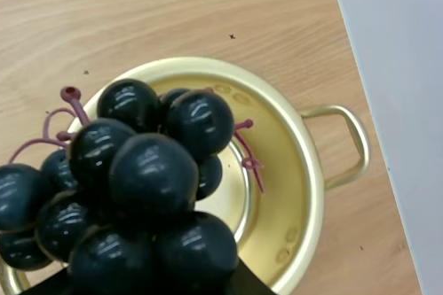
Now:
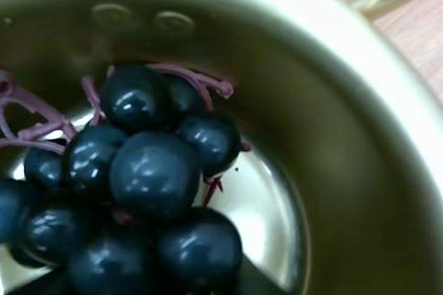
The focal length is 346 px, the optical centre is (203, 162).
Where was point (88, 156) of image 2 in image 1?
moved
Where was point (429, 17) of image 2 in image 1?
[327, 125]
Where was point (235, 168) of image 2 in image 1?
[228, 165]
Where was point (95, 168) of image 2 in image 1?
moved
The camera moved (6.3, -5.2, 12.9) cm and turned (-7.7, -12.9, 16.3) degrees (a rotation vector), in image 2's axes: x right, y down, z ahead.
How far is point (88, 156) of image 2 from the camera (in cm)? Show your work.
In image 1: it moved, so can't triangulate
Depth by eye ≈ 9.0 cm
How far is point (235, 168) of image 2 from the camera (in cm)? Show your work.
In image 1: (228, 165)
Lens distortion: small
Without the rotation = (228, 165) rotated by (7.7, 12.9, -16.3) degrees = (302, 99)
Disparity in y = 99 − 168 = -69 px
Pixels from centre = 99 − 162 = -63 px
Depth = (focal length × move down − pixels from centre × move ahead) / disparity = (346 × (-5.2) − (-63) × 12.9) / (-69) = (-1799.2 − (-812.7)) / (-69) = -986.5 / (-69) = 14.3 cm
